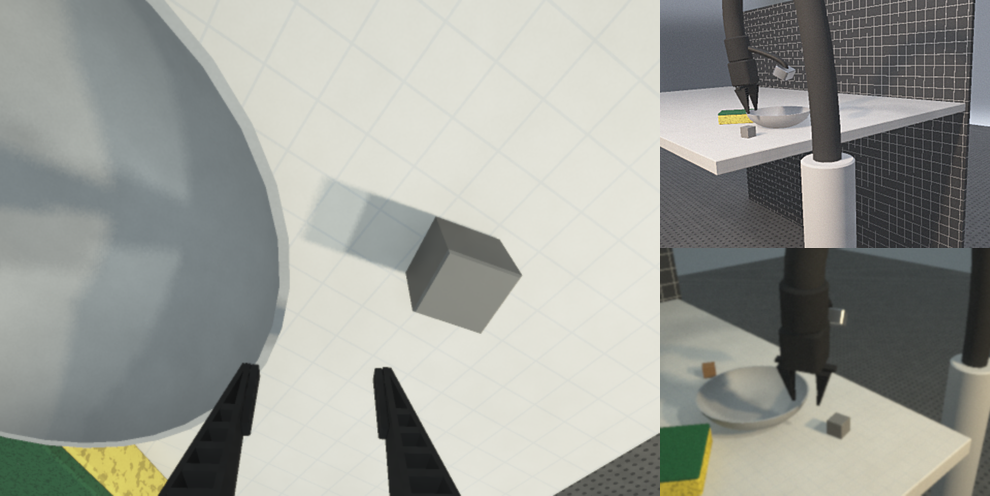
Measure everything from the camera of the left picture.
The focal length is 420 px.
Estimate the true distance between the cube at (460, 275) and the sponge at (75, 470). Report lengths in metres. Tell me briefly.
The distance separating the cube at (460, 275) and the sponge at (75, 470) is roughly 0.193 m.
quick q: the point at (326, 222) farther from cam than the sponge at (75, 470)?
No
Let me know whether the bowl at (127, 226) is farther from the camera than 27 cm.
No
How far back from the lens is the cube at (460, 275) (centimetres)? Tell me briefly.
The z-distance from the camera to the cube at (460, 275) is 13.3 cm.
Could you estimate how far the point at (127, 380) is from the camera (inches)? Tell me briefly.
The distance from the camera to the point at (127, 380) is 6.8 in.
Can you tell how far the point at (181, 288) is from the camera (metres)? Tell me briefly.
The estimated depth of the point at (181, 288) from the camera is 0.166 m.
